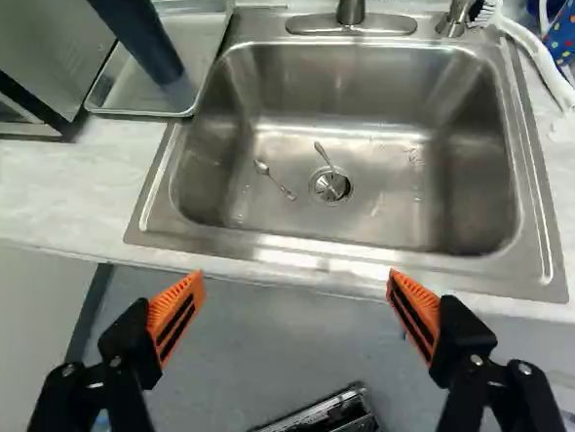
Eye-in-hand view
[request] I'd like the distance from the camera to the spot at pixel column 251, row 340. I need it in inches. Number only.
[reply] 43.3
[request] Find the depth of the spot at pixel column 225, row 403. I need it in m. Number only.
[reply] 1.025
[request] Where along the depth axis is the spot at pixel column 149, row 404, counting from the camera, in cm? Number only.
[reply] 104.9
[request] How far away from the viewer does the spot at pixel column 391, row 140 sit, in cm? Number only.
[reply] 49.4
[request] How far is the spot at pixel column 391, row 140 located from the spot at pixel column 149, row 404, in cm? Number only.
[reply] 145.0
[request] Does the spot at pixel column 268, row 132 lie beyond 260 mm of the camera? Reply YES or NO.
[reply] YES
